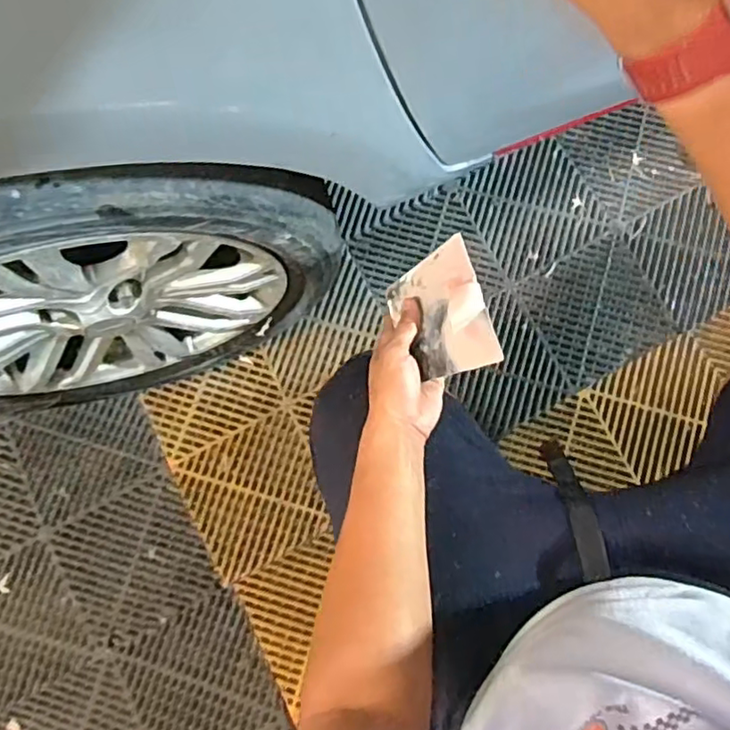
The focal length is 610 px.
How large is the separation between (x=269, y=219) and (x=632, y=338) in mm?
618

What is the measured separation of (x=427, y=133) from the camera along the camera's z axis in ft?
1.939

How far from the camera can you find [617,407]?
91.2 centimetres

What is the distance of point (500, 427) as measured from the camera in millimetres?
949

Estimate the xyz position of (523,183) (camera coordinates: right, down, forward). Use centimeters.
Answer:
(27.1, -30.8, 97.9)

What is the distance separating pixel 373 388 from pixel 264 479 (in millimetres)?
445

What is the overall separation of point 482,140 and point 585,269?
0.409 metres

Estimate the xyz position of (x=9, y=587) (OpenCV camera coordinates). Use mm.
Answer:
(-506, 317, 1004)

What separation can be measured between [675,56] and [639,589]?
0.449m

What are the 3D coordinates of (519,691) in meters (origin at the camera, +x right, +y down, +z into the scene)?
(0.099, 0.199, 0.385)

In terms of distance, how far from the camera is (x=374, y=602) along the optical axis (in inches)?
19.55

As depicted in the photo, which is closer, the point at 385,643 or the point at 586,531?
the point at 385,643

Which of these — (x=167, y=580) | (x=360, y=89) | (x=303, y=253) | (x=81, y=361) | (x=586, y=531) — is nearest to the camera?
(x=360, y=89)

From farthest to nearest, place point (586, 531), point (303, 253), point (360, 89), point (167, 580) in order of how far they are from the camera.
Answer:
point (167, 580)
point (303, 253)
point (586, 531)
point (360, 89)

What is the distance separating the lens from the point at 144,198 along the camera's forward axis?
20.59 inches

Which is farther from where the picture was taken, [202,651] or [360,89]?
[202,651]

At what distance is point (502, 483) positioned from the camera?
600 millimetres

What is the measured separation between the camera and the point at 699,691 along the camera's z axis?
32.1 cm

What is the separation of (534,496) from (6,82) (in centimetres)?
53.3

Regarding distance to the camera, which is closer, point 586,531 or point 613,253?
point 586,531

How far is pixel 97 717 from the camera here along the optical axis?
3.206ft

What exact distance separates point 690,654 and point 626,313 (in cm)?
67.3

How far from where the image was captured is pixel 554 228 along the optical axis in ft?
3.167
